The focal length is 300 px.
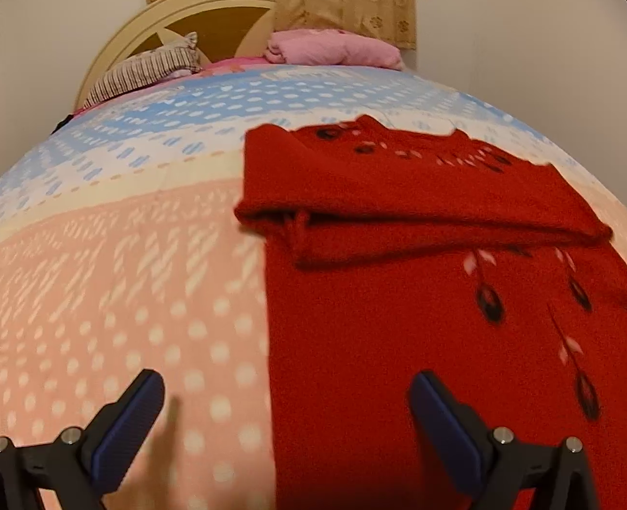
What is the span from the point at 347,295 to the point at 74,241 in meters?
0.241

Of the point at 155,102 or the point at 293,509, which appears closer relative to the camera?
the point at 293,509

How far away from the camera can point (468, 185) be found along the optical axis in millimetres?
242

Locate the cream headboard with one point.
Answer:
[196,14]

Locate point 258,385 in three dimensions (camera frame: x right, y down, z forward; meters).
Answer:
(-0.023, 0.056, 0.118)

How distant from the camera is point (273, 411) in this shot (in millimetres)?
107

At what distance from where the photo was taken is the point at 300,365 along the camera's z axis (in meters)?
0.123

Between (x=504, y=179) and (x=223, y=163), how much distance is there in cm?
31.4

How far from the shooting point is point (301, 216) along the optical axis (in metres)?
0.182

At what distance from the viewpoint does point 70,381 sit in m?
0.110

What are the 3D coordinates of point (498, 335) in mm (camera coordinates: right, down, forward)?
(99, 39, 131)

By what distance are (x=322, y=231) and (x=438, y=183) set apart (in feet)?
0.423

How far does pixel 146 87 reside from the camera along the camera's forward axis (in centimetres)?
112.3

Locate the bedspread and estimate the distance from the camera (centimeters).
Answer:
(123, 296), 15.8 centimeters

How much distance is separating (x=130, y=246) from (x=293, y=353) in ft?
0.507

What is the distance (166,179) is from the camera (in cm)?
27.4

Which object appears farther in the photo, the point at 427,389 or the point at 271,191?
the point at 271,191

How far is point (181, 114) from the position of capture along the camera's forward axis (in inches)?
19.99

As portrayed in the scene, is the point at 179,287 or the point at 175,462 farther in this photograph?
the point at 179,287

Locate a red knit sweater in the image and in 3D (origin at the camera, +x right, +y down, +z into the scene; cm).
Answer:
[415, 325], at (5.1, 3.3, 13.8)
